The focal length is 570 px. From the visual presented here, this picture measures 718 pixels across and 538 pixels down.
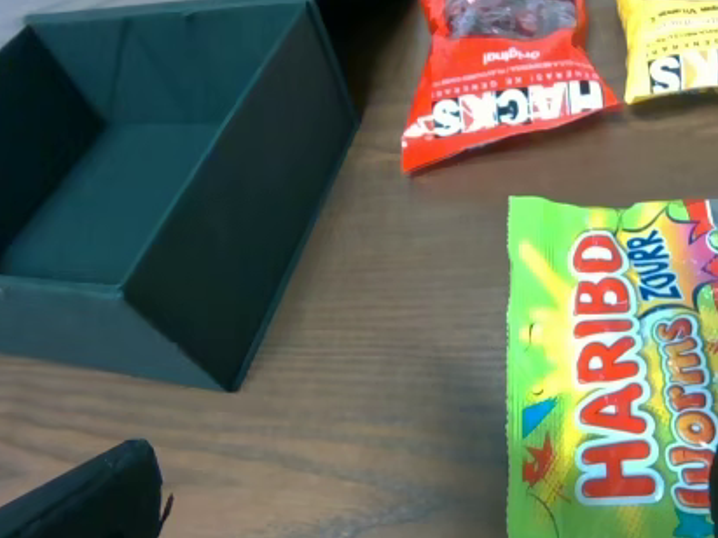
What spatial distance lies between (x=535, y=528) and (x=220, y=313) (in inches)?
5.72

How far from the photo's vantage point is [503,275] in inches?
9.70

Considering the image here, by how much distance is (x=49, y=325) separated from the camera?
241mm

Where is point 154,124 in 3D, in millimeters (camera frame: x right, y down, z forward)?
(-133, -95, 391)

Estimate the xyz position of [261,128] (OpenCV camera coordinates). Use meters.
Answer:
(-0.042, -0.062, 0.256)

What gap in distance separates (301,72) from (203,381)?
0.152 m

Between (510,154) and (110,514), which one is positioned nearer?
(110,514)

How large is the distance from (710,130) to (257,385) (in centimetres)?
24.6

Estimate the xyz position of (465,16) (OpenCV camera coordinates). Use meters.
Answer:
(0.060, -0.141, 0.312)

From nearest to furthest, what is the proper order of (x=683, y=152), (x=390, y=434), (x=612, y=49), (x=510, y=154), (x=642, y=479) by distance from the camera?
(x=642, y=479) → (x=390, y=434) → (x=683, y=152) → (x=510, y=154) → (x=612, y=49)

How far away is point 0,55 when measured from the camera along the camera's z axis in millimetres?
343

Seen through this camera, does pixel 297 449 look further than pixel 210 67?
No

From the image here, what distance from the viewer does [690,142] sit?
259 millimetres

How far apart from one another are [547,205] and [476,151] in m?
0.071

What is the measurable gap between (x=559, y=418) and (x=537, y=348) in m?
0.028

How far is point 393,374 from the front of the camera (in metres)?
0.234

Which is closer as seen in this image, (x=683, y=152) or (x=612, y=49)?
(x=683, y=152)

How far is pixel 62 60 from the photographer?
375 millimetres

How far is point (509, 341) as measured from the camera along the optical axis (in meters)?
0.207

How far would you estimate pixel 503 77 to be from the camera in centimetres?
28.6

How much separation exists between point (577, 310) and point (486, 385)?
0.046 meters

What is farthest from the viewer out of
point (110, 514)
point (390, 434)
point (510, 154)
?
point (510, 154)

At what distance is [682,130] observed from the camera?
0.265 metres
